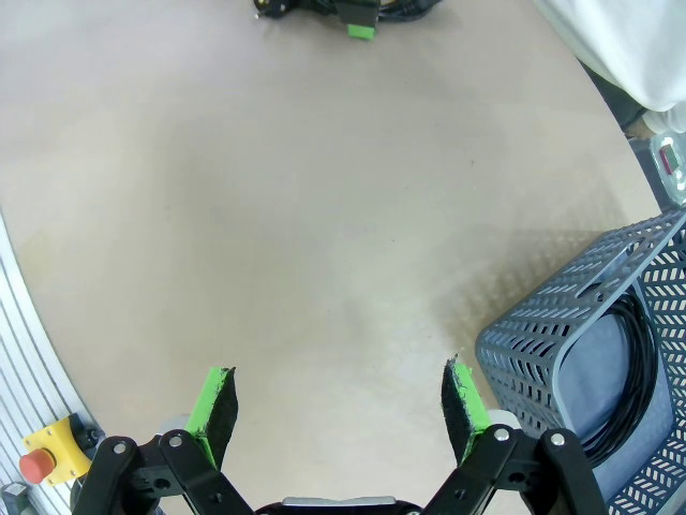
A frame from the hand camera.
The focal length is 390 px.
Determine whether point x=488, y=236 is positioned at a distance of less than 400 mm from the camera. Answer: yes
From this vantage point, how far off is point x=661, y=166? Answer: Somewhere near 80.7 cm.
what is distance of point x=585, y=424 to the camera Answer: Close to 30.8 cm.
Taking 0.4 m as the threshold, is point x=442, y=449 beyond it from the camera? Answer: no
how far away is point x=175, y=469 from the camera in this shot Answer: Around 7.8 cm.
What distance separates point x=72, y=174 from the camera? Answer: Point x=72, y=174 sits about 27.4 cm away.
